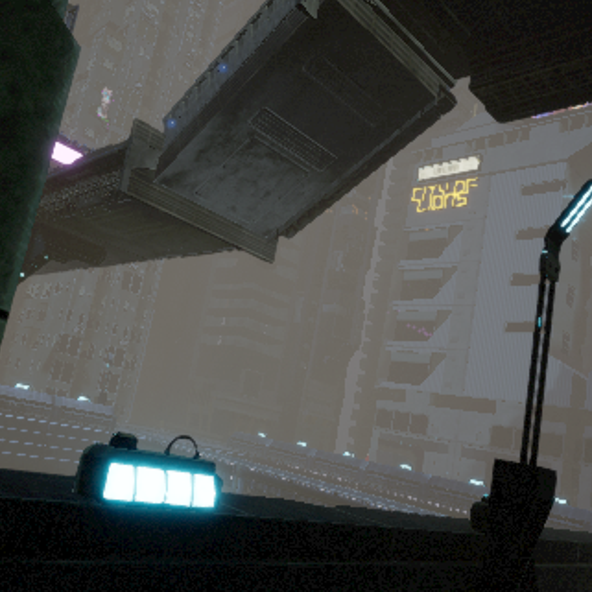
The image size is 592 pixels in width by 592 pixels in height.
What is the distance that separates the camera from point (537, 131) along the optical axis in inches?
3256

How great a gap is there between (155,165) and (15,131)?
14226mm

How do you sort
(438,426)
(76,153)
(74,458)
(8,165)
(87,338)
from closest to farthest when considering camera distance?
(8,165) → (76,153) → (74,458) → (87,338) → (438,426)

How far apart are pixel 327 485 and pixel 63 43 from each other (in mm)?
41477

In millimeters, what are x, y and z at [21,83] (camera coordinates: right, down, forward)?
(-551, -424, 1119)

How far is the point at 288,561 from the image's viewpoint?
18.0ft

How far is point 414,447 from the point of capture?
80112mm

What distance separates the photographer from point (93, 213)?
1719 cm

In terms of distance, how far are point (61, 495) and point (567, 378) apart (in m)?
74.5

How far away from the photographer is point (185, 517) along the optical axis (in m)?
4.72

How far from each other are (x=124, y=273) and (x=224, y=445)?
78.1 feet

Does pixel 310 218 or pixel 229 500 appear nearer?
pixel 229 500

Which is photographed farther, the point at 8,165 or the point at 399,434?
the point at 399,434

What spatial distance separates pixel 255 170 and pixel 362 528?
1066cm

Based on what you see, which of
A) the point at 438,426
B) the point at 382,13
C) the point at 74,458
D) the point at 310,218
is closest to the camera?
the point at 382,13

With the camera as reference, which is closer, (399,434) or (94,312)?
(94,312)

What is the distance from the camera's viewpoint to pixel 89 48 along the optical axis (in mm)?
72598

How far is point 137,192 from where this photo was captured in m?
14.3

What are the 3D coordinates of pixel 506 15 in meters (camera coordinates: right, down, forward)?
(3.76, -5.16, 11.81)

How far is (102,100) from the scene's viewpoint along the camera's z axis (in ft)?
220

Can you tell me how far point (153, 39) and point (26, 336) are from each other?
39688 millimetres

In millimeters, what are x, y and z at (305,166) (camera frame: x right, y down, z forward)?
(135, -3353, 15716)

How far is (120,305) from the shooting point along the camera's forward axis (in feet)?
219
